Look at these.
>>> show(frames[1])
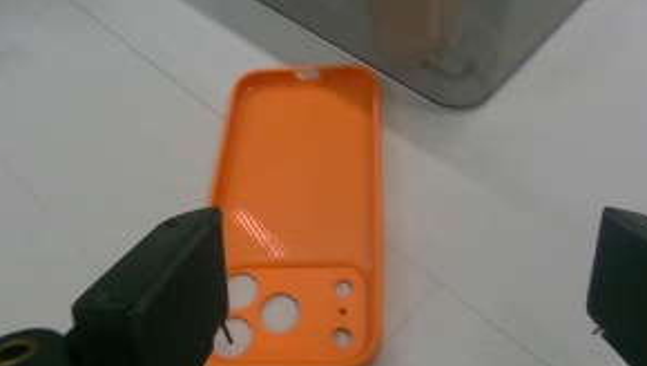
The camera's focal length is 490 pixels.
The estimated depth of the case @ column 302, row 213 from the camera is 22.0 cm.
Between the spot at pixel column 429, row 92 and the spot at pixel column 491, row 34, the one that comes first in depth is the spot at pixel column 491, row 34.
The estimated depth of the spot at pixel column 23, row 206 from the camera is 24.6 cm.
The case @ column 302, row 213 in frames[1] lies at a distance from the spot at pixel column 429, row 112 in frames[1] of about 8.3 cm.
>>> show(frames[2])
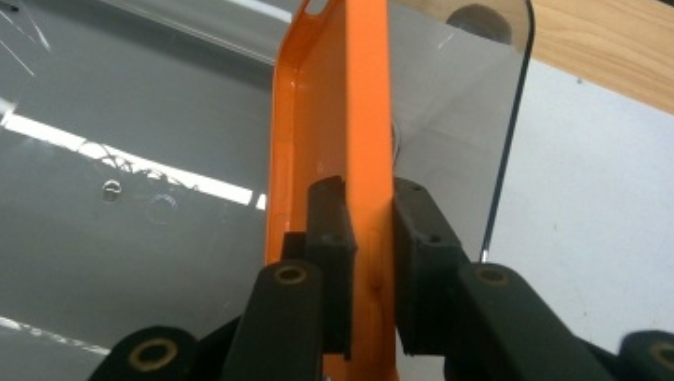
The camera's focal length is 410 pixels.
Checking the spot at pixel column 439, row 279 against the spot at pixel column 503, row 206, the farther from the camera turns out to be the spot at pixel column 503, row 206.
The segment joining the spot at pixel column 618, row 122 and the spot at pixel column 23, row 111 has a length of 29.9 cm.
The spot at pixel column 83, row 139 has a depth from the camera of 17.2 cm.
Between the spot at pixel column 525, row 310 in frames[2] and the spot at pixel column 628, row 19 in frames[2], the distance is 30.4 cm.
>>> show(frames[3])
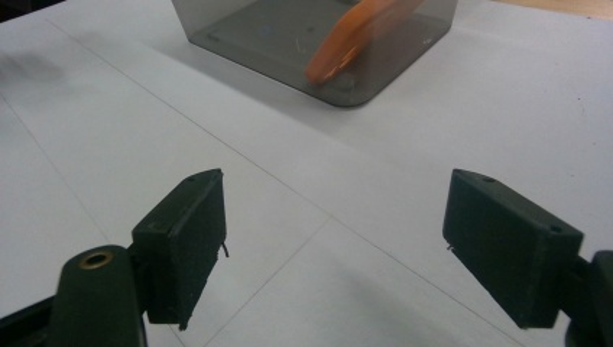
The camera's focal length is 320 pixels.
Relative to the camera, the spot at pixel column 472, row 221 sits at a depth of 8.7 cm.
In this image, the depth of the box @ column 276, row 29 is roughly 32.5 cm.
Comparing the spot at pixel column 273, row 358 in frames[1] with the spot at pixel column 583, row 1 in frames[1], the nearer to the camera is the spot at pixel column 273, row 358 in frames[1].
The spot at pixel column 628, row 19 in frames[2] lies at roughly 27.7 cm from the camera.
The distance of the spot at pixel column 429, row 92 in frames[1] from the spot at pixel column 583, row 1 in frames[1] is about 11.4 cm.
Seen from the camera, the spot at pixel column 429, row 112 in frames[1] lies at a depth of 24.2 cm.
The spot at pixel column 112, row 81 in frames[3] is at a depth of 29.7 cm.
